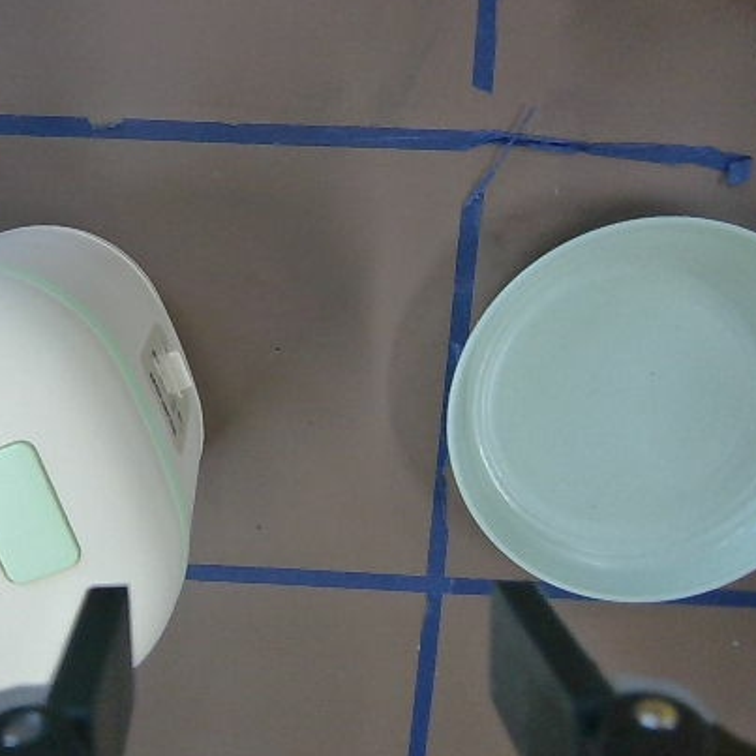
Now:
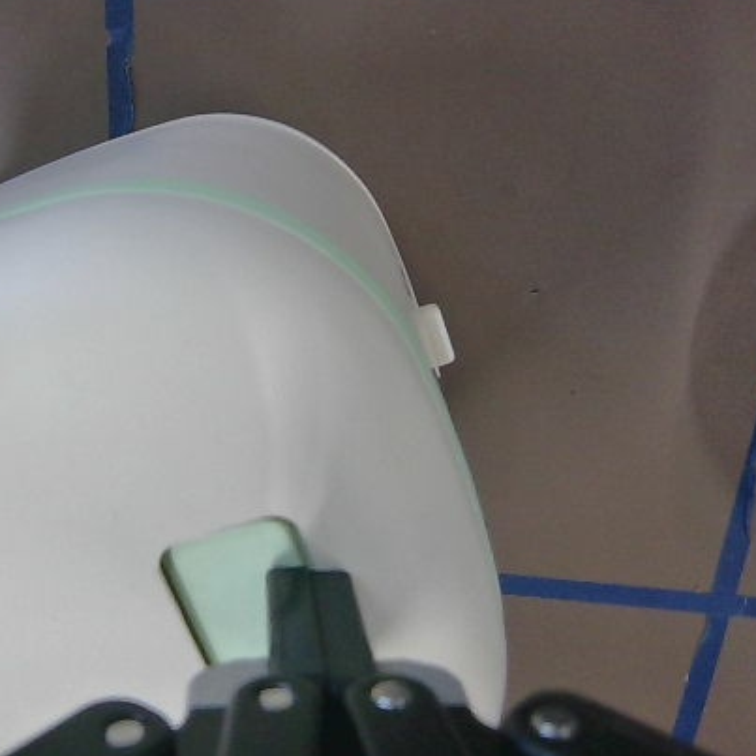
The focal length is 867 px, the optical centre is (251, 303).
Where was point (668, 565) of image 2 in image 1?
[392, 554]
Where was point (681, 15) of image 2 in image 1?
[353, 163]
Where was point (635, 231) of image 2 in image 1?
[339, 306]
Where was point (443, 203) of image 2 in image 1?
[209, 287]
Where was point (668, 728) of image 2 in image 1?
[410, 692]
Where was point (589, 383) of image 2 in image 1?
[321, 415]
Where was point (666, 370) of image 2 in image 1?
[372, 404]
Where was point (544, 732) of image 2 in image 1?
on the gripper
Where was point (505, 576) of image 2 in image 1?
[279, 570]
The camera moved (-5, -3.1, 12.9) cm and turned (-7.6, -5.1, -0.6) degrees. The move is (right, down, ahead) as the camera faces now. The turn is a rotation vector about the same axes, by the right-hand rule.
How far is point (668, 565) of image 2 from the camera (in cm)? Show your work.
In image 1: (392, 554)
Lens distortion: small
Corrected for the turn = (392, 554) rotated by (7.6, 5.1, 0.6) degrees = (465, 438)
Parallax in x = 465 - 668 = -203 px
Pixels from centre = 465 - 251 = 214 px
Depth = (focal length * move right - pixels from centre * move ahead) / parallax = (867 * (-5) - 214 * 12.9) / (-203) = (-4335 - 2760.6) / (-203) = -7095.6 / (-203) = 35.0 cm
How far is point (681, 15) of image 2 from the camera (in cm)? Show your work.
In image 1: (353, 163)
Lens distortion: small
Corrected for the turn = (353, 163) rotated by (7.6, 5.1, 0.6) degrees = (439, 40)
Parallax in x = 439 - 681 = -242 px
Pixels from centre = 439 - 251 = 188 px
Depth = (focal length * move right - pixels from centre * move ahead) / parallax = (867 * (-5) - 188 * 12.9) / (-242) = (-4335 - 2425.2) / (-242) = -6760.2 / (-242) = 27.9 cm
